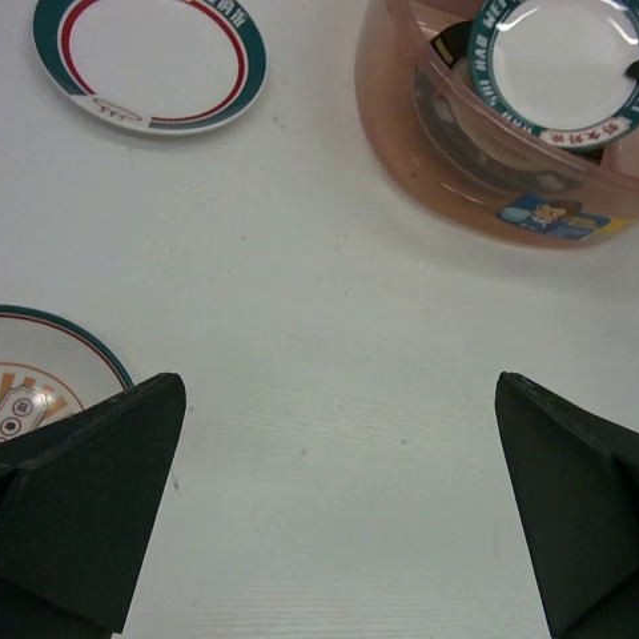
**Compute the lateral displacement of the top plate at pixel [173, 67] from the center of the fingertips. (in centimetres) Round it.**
16 centimetres to the left.

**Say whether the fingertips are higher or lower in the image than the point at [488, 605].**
In the image, the fingertips appear higher than the point at [488, 605].

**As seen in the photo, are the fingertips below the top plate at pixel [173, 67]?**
Yes.

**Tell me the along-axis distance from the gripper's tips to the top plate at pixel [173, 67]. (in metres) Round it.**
I'd say 0.40 metres.

